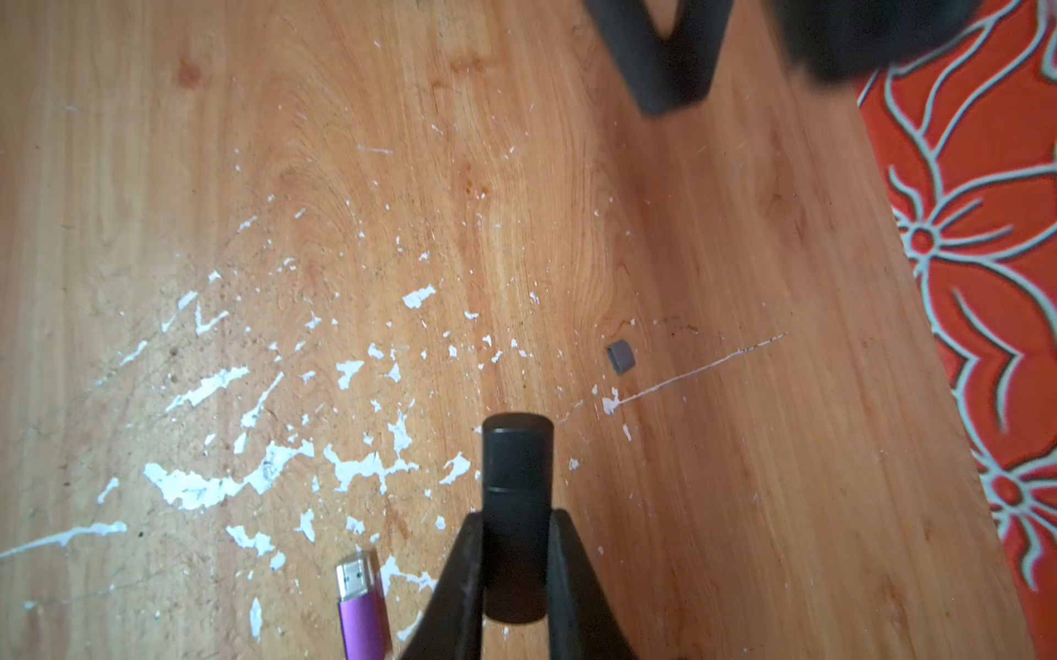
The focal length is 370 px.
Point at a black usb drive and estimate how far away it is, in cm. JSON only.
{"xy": [518, 560], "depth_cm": 9.0}
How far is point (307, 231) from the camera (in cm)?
21.7
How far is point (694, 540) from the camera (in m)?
0.25
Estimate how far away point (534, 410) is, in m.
0.23
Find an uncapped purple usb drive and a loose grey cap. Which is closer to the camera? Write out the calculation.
Uncapped purple usb drive: pixel (361, 605), depth ≈ 18.4 cm
Loose grey cap: pixel (621, 355), depth ≈ 25.7 cm
Depths: 18.4 < 25.7
Closer to the camera: uncapped purple usb drive
